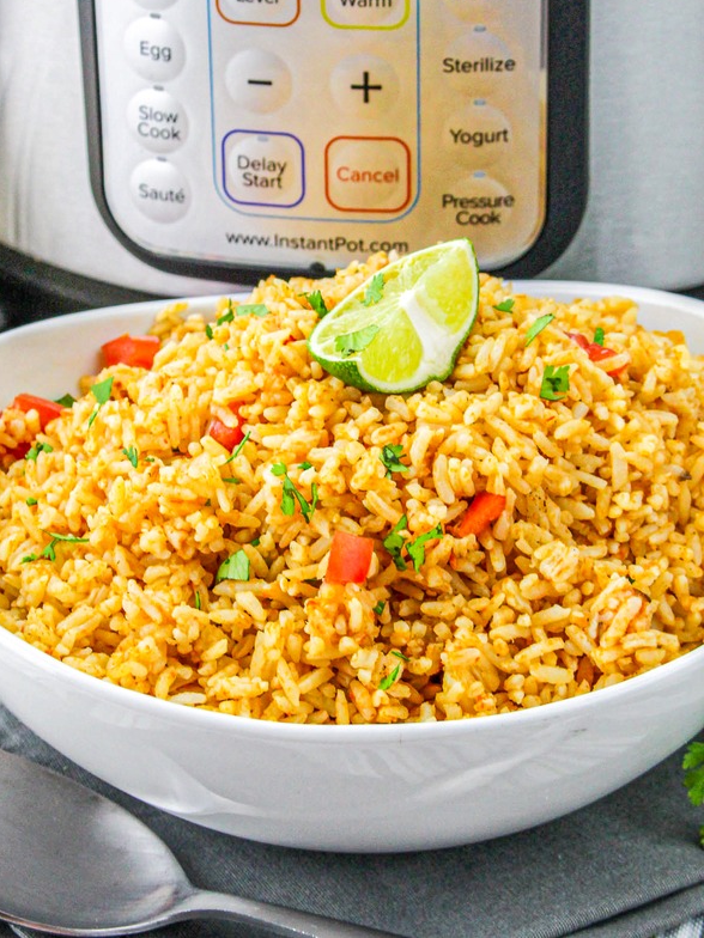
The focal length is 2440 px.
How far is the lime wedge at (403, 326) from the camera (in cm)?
56.5
